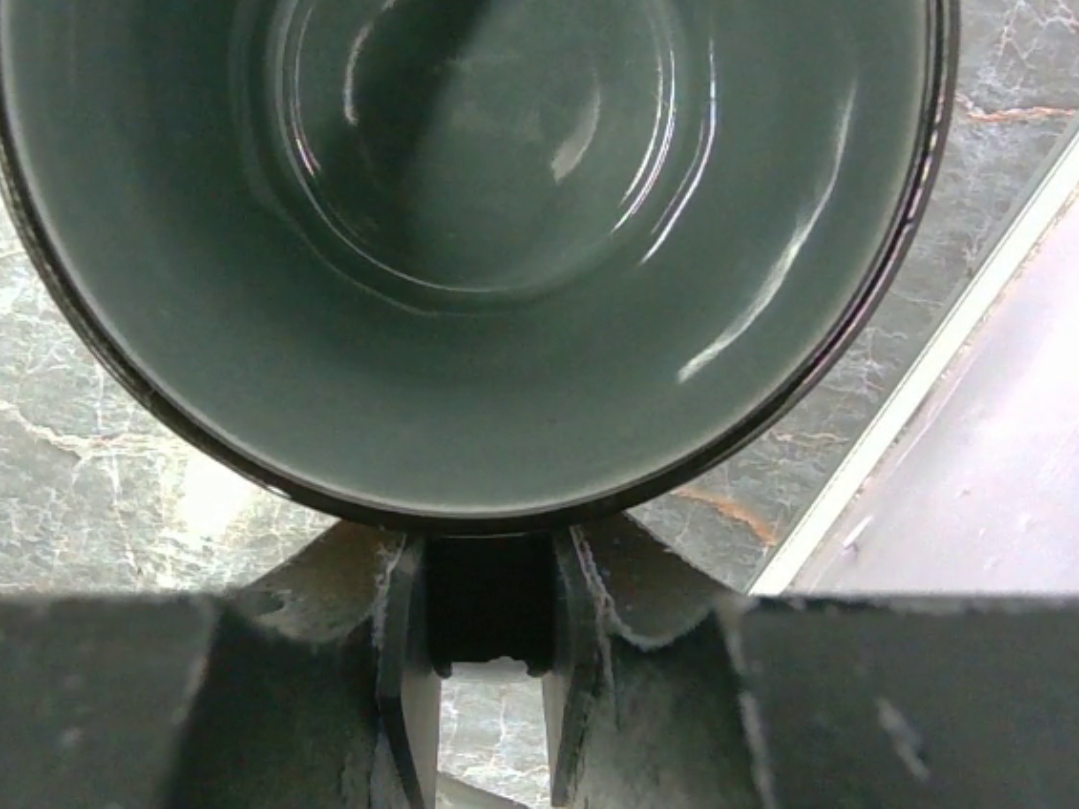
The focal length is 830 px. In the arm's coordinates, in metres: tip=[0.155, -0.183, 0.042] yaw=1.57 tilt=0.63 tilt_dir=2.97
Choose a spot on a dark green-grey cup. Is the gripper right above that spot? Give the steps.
Dark green-grey cup: pixel (461, 180)
Spot straight below the gripper: (493, 446)
Error right in the image ≈ -0.004 m
Error up in the image ≈ 0.047 m
Image right, in the arm's axes = (cos(yaw), sin(yaw)) = (cos(1.57), sin(1.57)) = (0.001, 1.000)
Image up, in the arm's axes = (-sin(yaw), cos(yaw)) = (-1.000, 0.001)
Move = error right × image right + error up × image up = -0.004 × (0.001, 1.000) + 0.047 × (-1.000, 0.001) = (-0.047, -0.004) m
Goal = tip + move = (0.155, -0.183) + (-0.047, -0.004) = (0.108, -0.187) m
Length of the move = √((-0.047)² + (-0.004)²) = 0.047 m
Lined up (within 0.02 m)? 0.047 ≥ 0.02, so no
